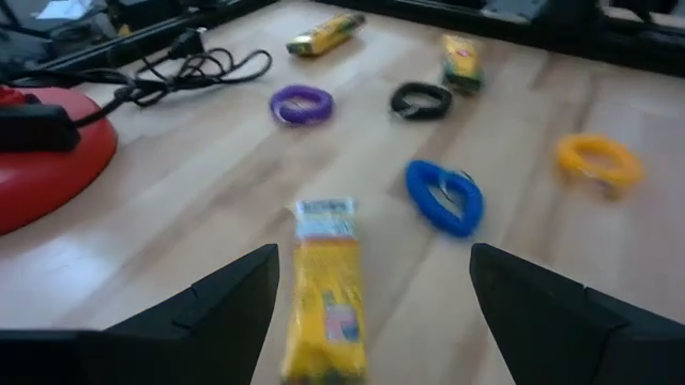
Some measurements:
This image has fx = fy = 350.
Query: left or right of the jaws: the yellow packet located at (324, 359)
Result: The yellow packet located at (324, 359)? left.
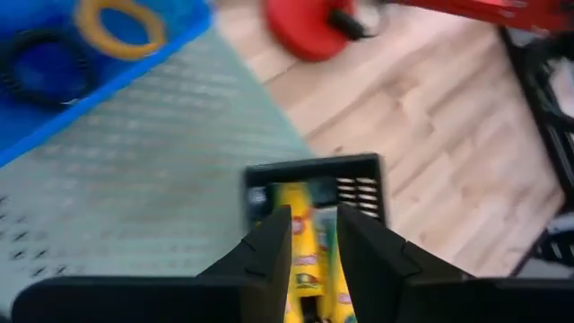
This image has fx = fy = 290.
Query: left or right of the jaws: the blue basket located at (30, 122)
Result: The blue basket located at (30, 122)? left.
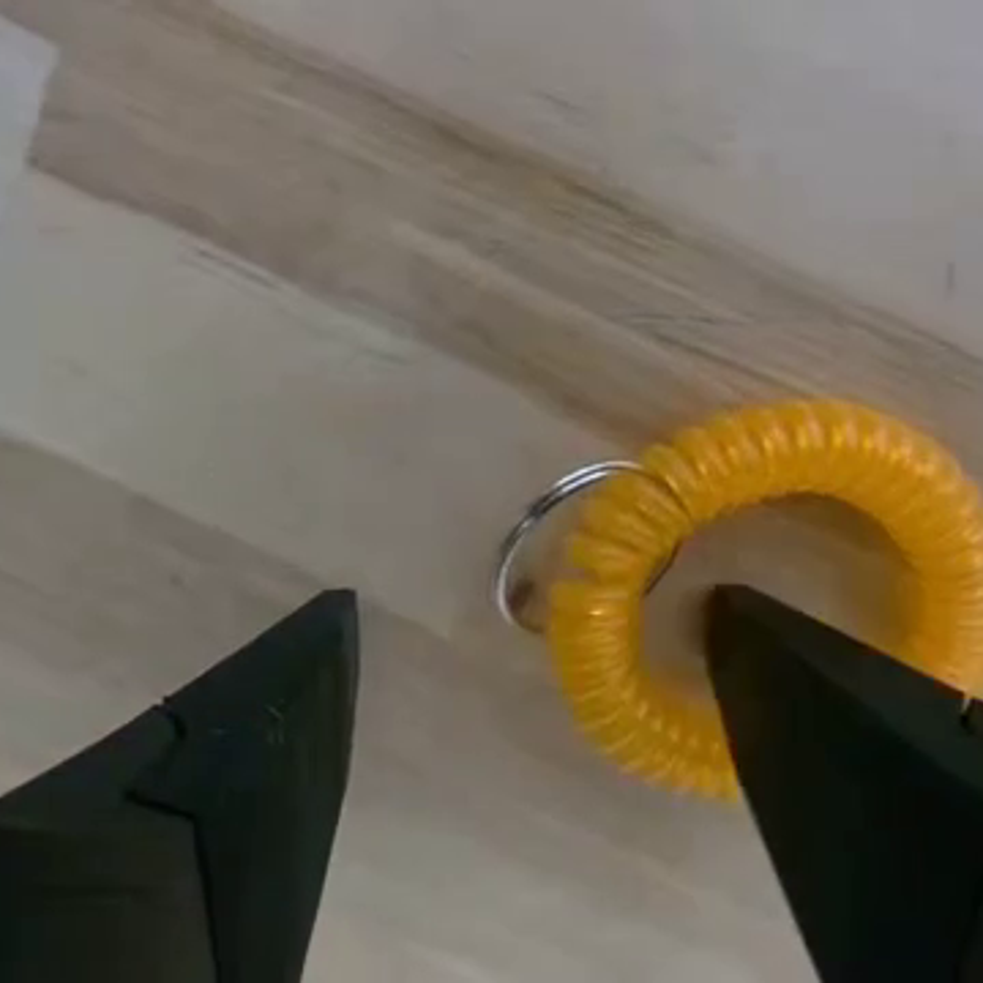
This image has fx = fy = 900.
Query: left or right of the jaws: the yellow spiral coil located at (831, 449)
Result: The yellow spiral coil located at (831, 449)? right.
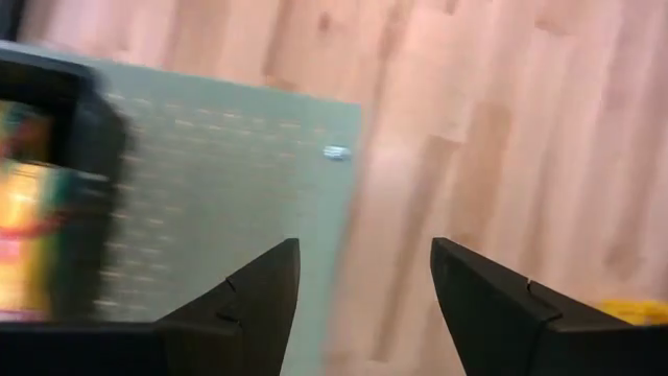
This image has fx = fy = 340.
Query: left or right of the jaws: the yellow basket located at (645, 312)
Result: The yellow basket located at (645, 312)? right.
